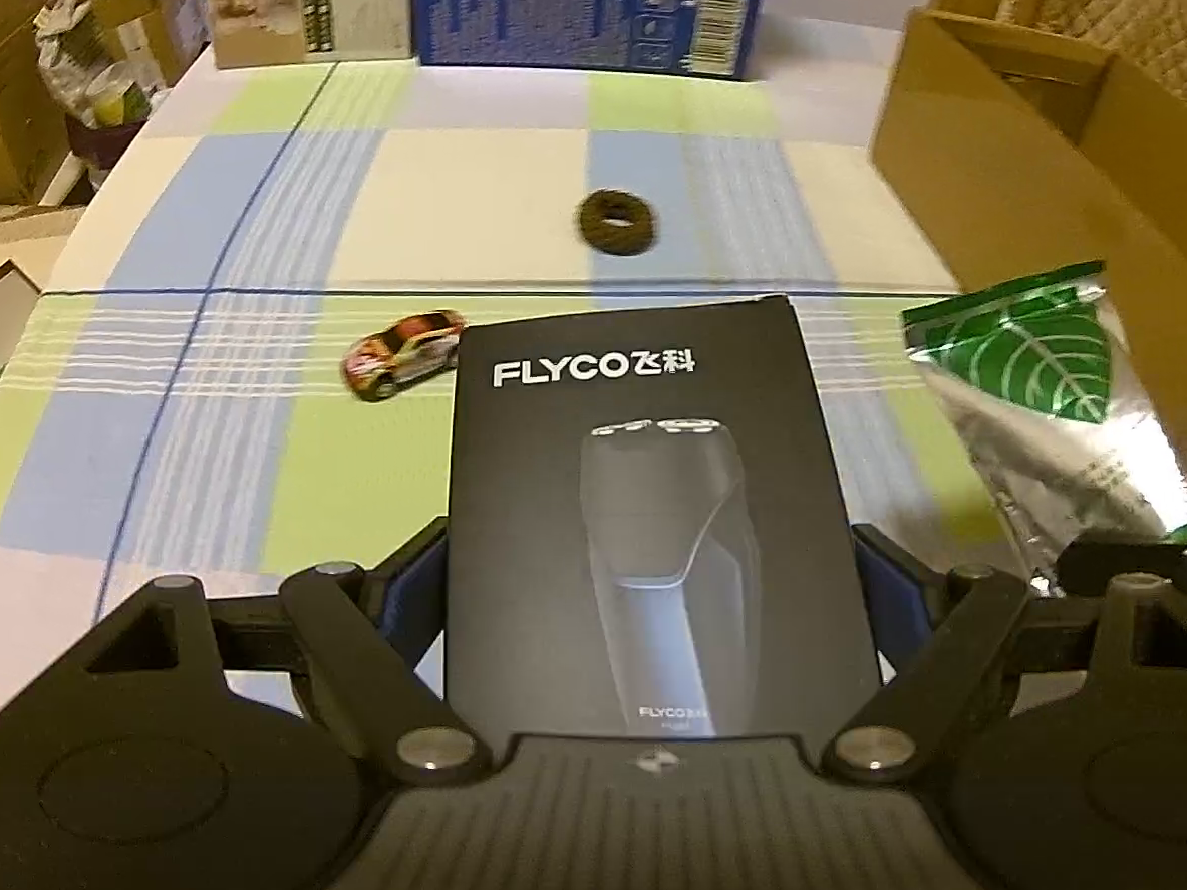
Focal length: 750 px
- What does the toy car measure across?
- 1.1 inches
- Could you estimate how far the toy car is from the camera?
Options: 13.1 inches | 7.5 inches
- 13.1 inches
- Depth estimate for the blue box at (557, 17), please.
Options: 21.7 inches | 36.3 inches
- 21.7 inches
- Tell me the distance between the black rectangular cardboard shaver box at (652, 560) and the toy car at (417, 347).
Options: 17.7 inches | 65.3 inches | 34.0 inches | 9.2 inches
- 9.2 inches
